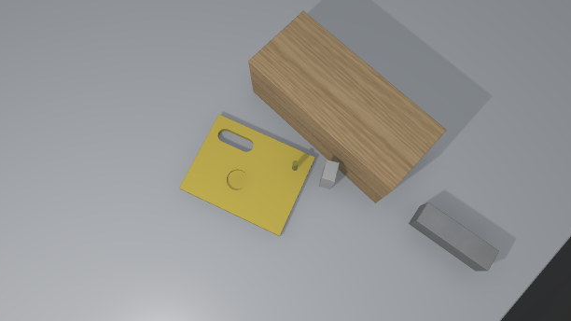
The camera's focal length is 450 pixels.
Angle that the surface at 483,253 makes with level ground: 0°
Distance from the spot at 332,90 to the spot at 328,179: 104 mm
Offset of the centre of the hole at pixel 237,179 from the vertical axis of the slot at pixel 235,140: 52 mm
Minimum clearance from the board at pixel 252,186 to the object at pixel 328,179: 15 mm
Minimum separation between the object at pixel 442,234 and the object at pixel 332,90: 42 mm
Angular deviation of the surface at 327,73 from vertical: 90°
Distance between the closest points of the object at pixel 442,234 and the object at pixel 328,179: 105 mm
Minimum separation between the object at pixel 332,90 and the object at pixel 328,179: 6 mm
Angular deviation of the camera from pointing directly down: 14°
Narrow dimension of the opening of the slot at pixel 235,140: 18 mm
